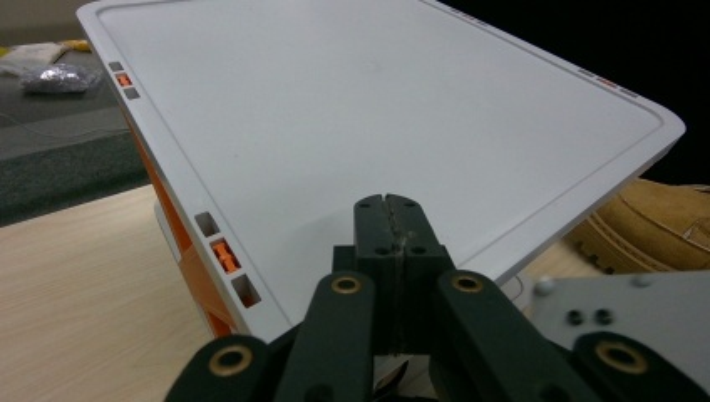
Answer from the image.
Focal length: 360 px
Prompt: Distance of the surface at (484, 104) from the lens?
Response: 18.5 cm

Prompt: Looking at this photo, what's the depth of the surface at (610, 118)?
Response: 18.8 cm

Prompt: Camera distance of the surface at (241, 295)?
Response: 8.9 cm

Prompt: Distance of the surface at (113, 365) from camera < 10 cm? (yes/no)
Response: no

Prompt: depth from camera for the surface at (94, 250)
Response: 29.0 cm

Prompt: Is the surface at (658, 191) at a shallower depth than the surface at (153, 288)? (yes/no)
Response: no

